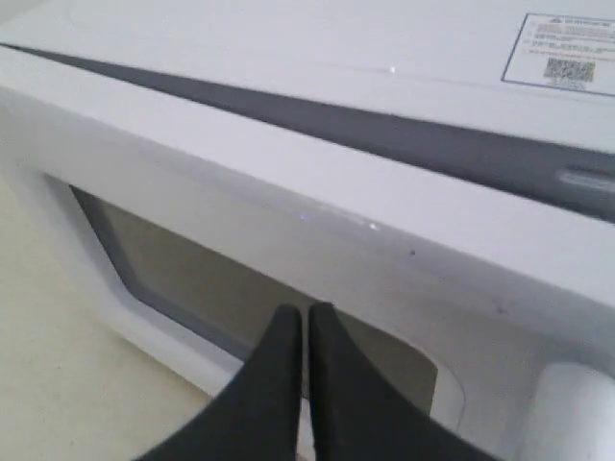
Looking at this photo, what's the depth of the point at (411, 31), in millimeters? Answer: 219 mm
What is the distance between the camera and the point at (36, 413), in millimeters? Answer: 377 mm
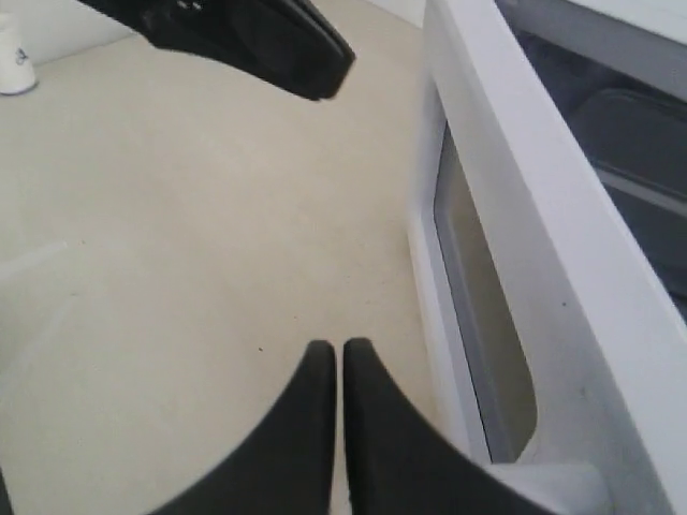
Looking at this photo, what's the depth of the point at (319, 310), in millimeters? Answer: 473 mm
What is the distance between the camera and the container at (632, 129), in millimeters? Answer: 437 mm
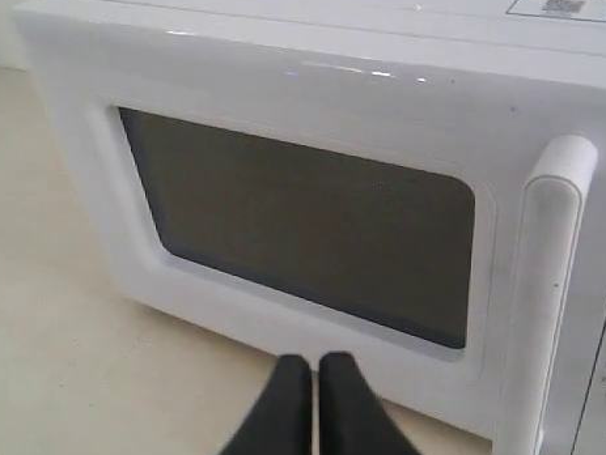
Looking at this photo, what's the depth of the point at (581, 407), in millimeters? Answer: 326 mm
What is the distance between the camera and the door at (295, 229), in millimeters? Answer: 372 mm
